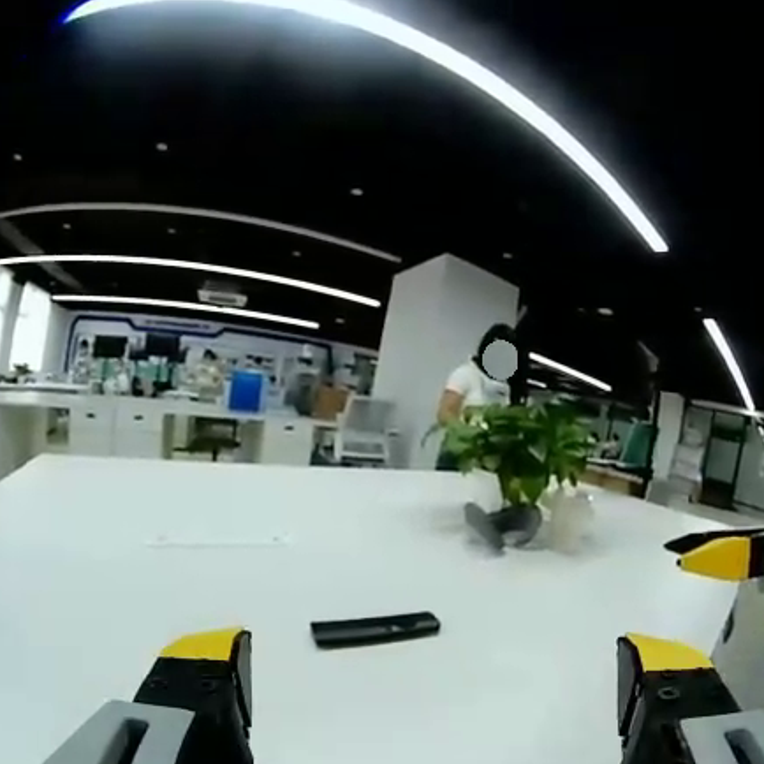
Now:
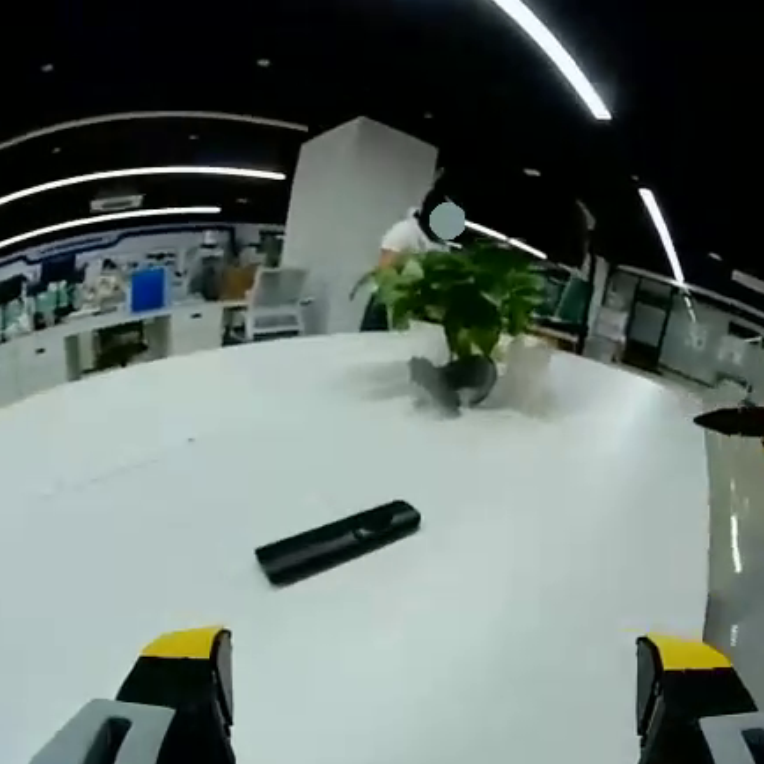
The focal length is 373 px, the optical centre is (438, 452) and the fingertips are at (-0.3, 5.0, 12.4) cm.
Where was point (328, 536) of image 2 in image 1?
[368, 624]
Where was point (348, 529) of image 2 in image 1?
[383, 623]
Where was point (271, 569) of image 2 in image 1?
[320, 637]
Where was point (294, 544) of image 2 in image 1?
[341, 625]
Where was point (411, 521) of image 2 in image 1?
[432, 627]
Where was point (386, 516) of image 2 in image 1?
[414, 621]
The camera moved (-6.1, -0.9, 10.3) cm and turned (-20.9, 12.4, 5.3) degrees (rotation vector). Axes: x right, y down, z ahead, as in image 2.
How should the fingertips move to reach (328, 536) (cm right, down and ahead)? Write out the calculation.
Match in image 1: (368, 624)
Lens distortion: too large to triangulate
Depth by eye ~ 29.0 cm
Right of the camera ~ -9.0 cm
Down from the camera ~ 6.8 cm
From the fingertips = (right, down, depth) - fingertips = (-9.0, 6.8, 29.0) - (-0.3, 5.0, 12.4) = (-8.7, 1.8, 16.6) cm
Would closing now pinch that exact spot? no
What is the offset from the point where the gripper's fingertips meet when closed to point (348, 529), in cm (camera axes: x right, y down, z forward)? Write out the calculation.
Match in image 1: (383, 623)
Lens distortion: too large to triangulate
Depth by eye ~ 30.1 cm
Right of the camera ~ -7.6 cm
Down from the camera ~ 6.4 cm
From the fingertips = (right, down, depth) - fingertips = (-7.6, 6.4, 30.1) - (-0.3, 5.0, 12.4) = (-7.3, 1.4, 17.7) cm
Would closing now pinch that exact spot? no
